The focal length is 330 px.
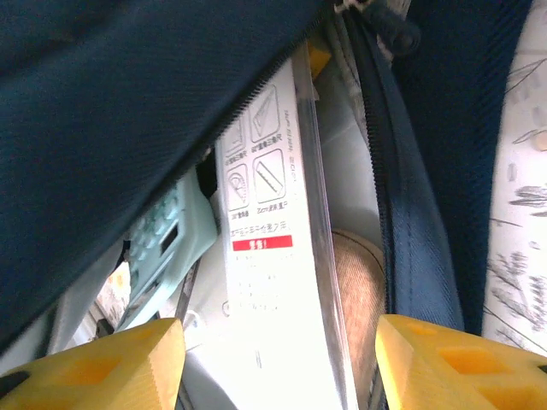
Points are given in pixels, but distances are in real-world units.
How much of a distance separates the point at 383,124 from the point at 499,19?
0.086 metres

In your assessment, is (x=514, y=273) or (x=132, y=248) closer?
(x=514, y=273)

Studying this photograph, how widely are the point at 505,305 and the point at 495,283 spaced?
0.037 ft

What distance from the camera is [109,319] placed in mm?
507

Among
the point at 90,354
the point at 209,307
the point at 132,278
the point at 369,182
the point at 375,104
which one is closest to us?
the point at 90,354

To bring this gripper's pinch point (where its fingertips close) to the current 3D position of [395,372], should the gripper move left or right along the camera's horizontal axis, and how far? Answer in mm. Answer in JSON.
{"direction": "right", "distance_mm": 28}

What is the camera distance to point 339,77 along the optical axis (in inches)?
7.75

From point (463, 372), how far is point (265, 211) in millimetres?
114

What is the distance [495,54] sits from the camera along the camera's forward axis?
0.528 ft

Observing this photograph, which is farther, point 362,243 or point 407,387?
point 362,243

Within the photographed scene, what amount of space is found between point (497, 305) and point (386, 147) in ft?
0.338

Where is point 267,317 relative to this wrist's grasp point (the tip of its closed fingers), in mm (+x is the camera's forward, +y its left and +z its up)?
(79, 6, -23)

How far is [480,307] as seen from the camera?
16.9cm

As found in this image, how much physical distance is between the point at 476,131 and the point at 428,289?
87 millimetres

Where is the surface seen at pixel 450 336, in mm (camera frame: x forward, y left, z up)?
(75, -40, -30)

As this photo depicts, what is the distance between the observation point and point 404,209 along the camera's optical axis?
0.442ft

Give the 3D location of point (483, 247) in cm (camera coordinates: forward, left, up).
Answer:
(16.8, -10.5, -2.2)

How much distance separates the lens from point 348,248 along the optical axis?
15.9 cm

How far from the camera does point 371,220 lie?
18.2 centimetres

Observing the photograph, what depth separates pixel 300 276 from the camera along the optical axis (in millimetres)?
154

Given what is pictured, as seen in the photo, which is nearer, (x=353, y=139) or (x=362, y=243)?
(x=362, y=243)

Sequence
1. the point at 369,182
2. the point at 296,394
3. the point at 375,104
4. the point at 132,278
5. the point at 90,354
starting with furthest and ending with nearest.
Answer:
1. the point at 132,278
2. the point at 369,182
3. the point at 296,394
4. the point at 375,104
5. the point at 90,354

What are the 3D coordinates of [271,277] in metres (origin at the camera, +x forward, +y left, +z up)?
(0.168, 0.002, -0.036)

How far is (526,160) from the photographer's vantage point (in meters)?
0.157

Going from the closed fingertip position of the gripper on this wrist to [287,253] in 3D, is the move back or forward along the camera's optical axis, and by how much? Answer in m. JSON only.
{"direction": "forward", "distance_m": 0.066}

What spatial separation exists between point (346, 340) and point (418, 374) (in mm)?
82

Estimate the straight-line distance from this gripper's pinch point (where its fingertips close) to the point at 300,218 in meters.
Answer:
0.067
